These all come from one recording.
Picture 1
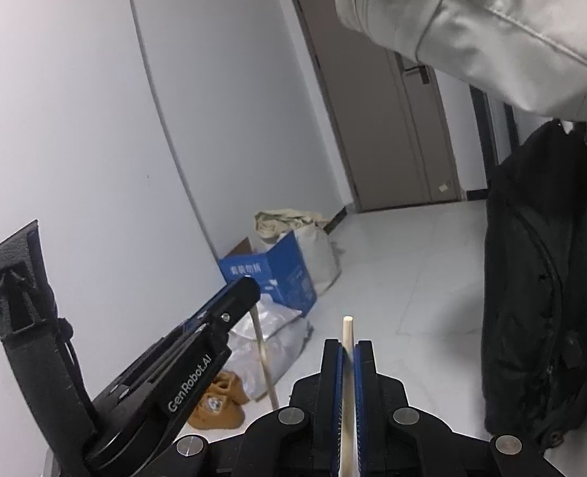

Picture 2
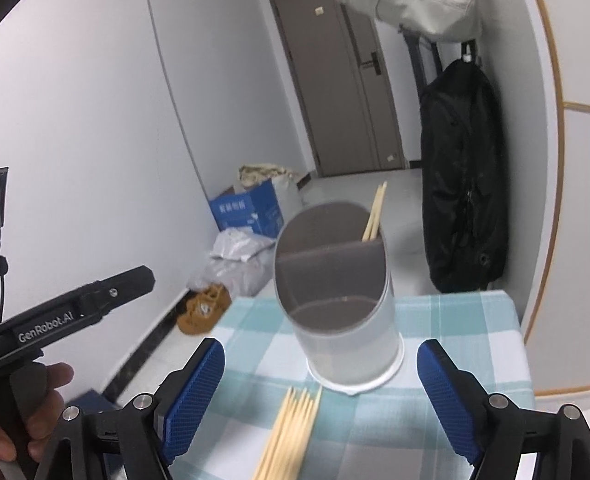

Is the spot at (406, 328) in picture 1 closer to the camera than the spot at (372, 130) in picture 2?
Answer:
yep
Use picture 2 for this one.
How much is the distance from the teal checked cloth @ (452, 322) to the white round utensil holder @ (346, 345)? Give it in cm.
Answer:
approx. 17.1 cm
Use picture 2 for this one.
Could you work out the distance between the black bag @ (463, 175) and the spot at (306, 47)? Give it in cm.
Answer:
approx. 239.9 cm
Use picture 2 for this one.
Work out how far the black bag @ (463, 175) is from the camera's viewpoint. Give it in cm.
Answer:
approx. 37.8 cm
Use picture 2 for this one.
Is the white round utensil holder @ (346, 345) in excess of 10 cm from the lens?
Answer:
yep
